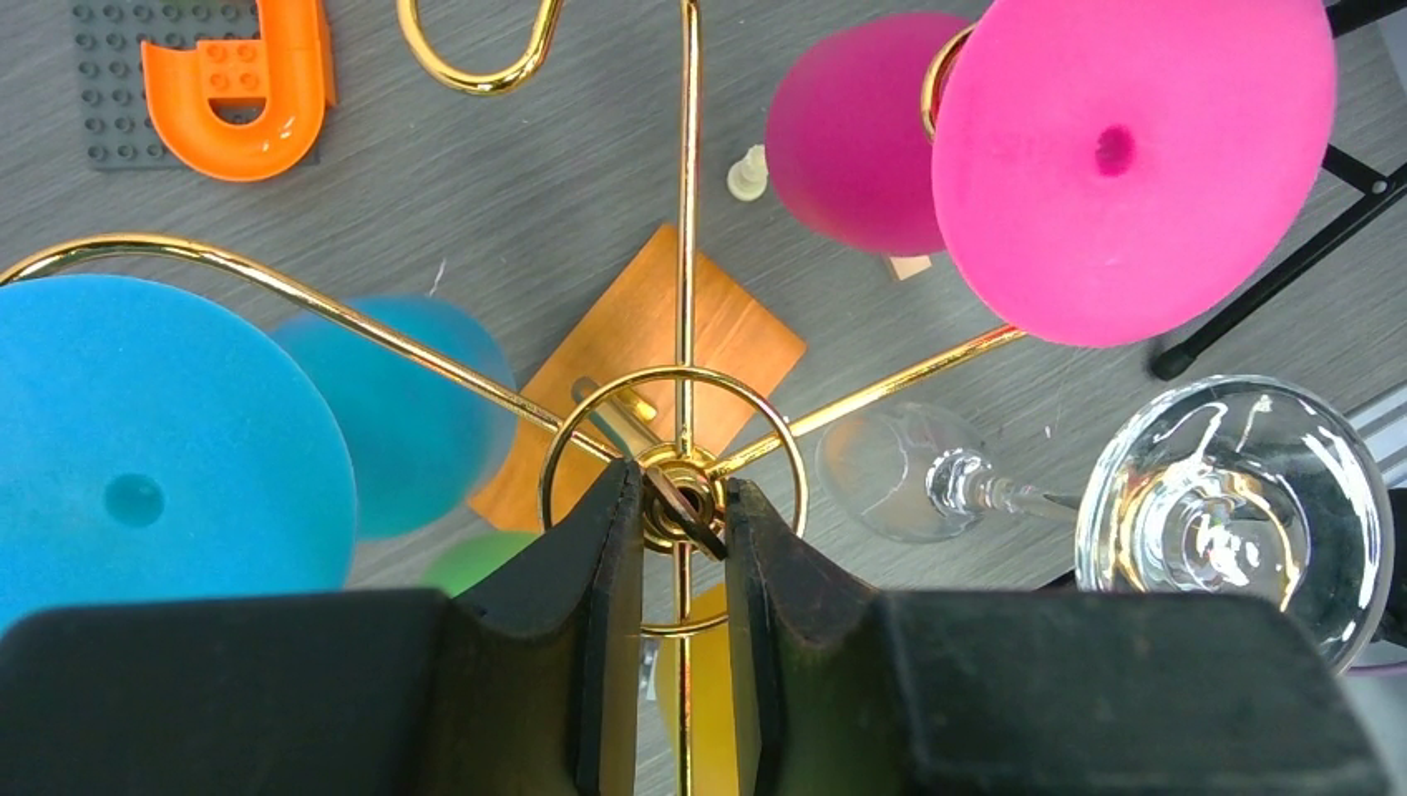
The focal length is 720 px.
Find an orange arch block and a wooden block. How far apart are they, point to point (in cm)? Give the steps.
Orange arch block: at (271, 70), depth ≈ 41.0 cm
Wooden block: at (618, 340), depth ≈ 44.6 cm
Gap in the image plane ≈ 25.0 cm
Depth gap = 44.6 - 41.0 = 3.6 cm
Total distance = sqrt(gap in the image plane^2 + depth gap^2) = sqrt(25.0^2 + 3.6^2) = 25.3 cm
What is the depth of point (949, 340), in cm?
48.9
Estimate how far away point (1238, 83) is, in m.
0.129
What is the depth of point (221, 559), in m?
0.120
